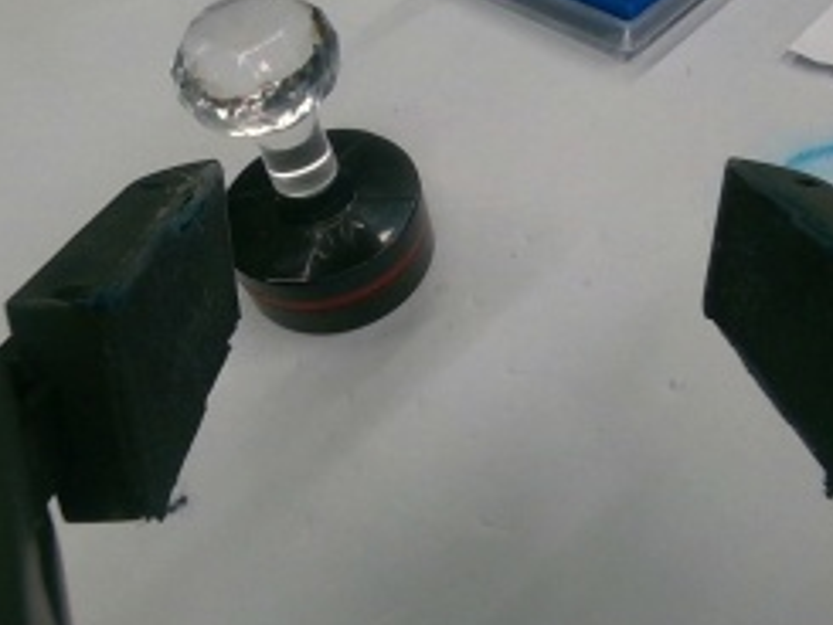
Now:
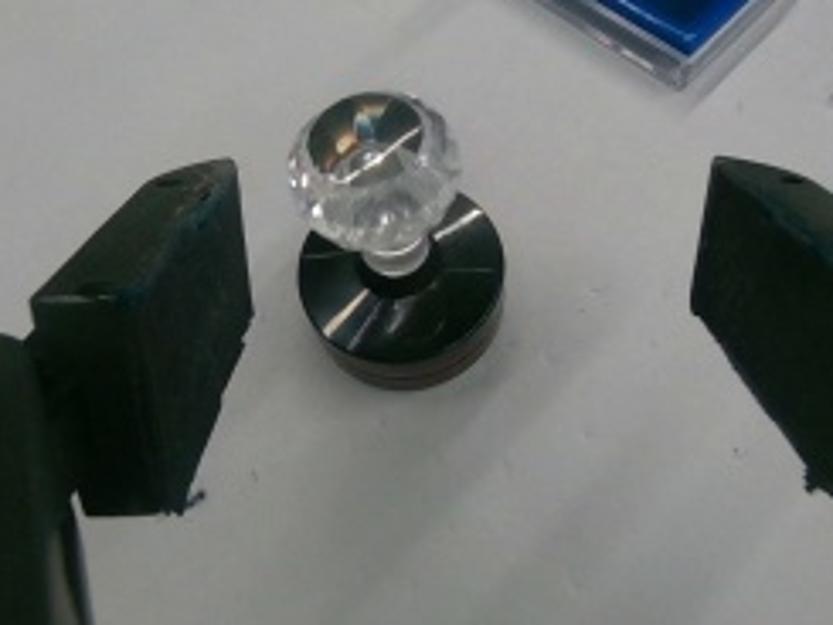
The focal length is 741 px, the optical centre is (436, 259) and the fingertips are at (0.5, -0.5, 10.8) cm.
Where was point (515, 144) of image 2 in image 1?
[460, 116]
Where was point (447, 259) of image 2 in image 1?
[360, 185]
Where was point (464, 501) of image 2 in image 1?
[374, 440]
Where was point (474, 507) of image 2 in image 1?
[384, 446]
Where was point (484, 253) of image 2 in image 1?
[400, 183]
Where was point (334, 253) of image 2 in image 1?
[256, 191]
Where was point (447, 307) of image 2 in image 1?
[358, 231]
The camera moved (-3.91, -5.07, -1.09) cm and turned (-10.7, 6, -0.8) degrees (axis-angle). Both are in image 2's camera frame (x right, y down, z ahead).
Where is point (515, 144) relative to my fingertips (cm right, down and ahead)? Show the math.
Same point in image 1: (460, 116)
Lens distortion: small
Without the rotation = (460, 116) rotated by (10.7, -6, 0.8) degrees = (384, -35)
Parallax in y = -35 - 144 = -179 px
Pixels from centre = -35 - 259 = -294 px
Depth = (focal length × move down - pixels from centre × move ahead) / parallax = (741 × (-5.07) - (-294) × (-1.09)) / (-179) = (-3756.87 - 320.46) / (-179) = -4077.33 / (-179) = 22.8 cm
Right of the camera = (x - centre x) × depth / focal length = (515 - 436) × 22.8 / 741 = 2.4 cm
Down from the camera = (y - centre y) × depth / focal length = (144 - 259) × 22.8 / 741 = -3.5 cm
From the fingertips = (right, down, depth) - fingertips = (2.4, -3.5, 22.8) - (0.5, -0.5, 10.8) = (1.9, -3.0, 12.0) cm
Would closing now pinch that exact spot? no
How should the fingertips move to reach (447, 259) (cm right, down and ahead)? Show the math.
Same point in image 1: (360, 185)
Lens distortion: small
Without the rotation = (360, 185) rotated by (10.7, -6, 0.8) degrees = (278, 37)
Parallax in y = 37 - 259 = -222 px
Pixels from centre = 37 - 259 = -222 px
Depth = (focal length × move down - pixels from centre × move ahead) / parallax = (741 × (-5.07) - (-222) × (-1.09)) / (-222) = (-3756.87 - 241.98) / (-222) = -3998.85 / (-222) = 18.0 cm
Right of the camera = (x - centre x) × depth / focal length = (447 - 436) × 18.0 / 741 = 0.3 cm
Down from the camera = (y - centre y) × depth / focal length = (259 - 259) × 18.0 / 741 = 0.0 cm
From the fingertips = (right, down, depth) - fingertips = (0.3, 0.0, 18.0) - (0.5, -0.5, 10.8) = (-0.2, 0.5, 7.2) cm
Would closing now pinch that exact spot? no
